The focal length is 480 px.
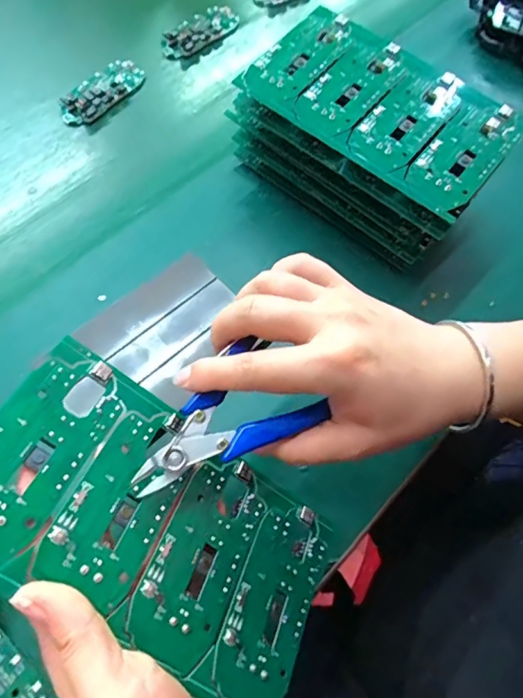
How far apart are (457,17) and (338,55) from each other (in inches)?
10.76

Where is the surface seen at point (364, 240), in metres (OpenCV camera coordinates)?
(0.086, -0.091, 0.399)

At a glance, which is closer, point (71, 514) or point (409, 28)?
point (71, 514)

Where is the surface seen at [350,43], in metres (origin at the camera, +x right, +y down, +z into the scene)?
(0.067, -0.231, 0.356)

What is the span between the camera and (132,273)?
393mm

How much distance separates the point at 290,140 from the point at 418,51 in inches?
13.27

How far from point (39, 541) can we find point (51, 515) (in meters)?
0.011

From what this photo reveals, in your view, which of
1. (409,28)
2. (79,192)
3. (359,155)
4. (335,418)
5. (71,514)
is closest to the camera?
(71,514)

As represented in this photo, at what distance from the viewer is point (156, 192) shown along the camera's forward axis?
42.8 cm

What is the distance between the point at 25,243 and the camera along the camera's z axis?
406mm

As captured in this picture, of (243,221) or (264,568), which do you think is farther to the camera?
(243,221)

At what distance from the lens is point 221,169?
432 mm

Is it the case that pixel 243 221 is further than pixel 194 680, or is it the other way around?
pixel 243 221

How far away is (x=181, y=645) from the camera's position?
224 mm

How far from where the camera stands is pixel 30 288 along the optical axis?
1.296 ft

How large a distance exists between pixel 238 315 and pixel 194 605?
0.458 feet

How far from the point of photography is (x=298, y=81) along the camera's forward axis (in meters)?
0.345

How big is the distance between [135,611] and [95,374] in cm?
11.2

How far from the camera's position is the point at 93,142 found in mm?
457

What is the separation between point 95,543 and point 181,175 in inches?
12.86

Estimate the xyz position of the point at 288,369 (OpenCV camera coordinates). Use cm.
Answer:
(1.2, 0.9, 21.9)

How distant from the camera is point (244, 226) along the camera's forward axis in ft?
1.422

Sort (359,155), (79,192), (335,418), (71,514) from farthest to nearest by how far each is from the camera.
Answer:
(79,192) > (359,155) > (335,418) > (71,514)
